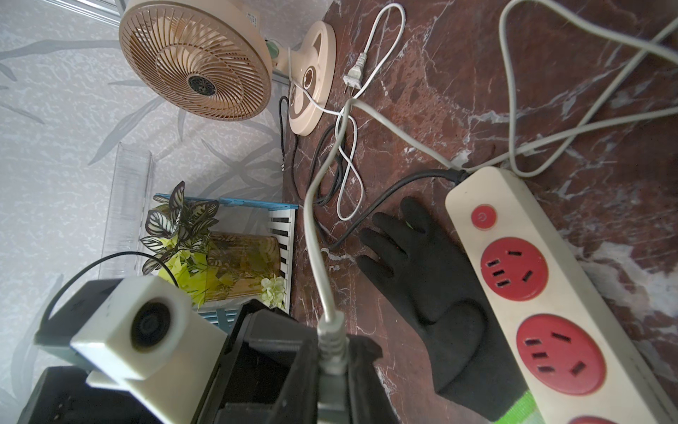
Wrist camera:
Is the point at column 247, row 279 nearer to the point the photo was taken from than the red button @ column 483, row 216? No
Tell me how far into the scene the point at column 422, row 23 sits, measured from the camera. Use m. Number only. 0.269
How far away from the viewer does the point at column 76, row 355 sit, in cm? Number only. 9.2
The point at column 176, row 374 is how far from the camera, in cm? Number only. 12.6
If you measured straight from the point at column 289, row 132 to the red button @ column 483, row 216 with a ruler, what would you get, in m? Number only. 0.584
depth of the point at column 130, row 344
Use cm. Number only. 9.4
